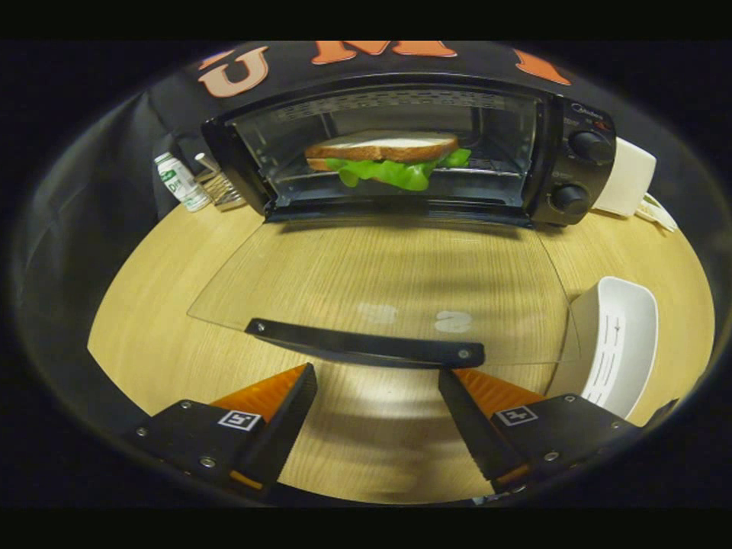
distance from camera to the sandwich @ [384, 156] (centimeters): 19
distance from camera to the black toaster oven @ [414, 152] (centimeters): 18
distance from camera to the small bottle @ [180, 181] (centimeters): 43
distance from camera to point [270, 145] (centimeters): 26
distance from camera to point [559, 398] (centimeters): 7
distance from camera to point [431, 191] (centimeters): 25
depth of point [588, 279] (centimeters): 17
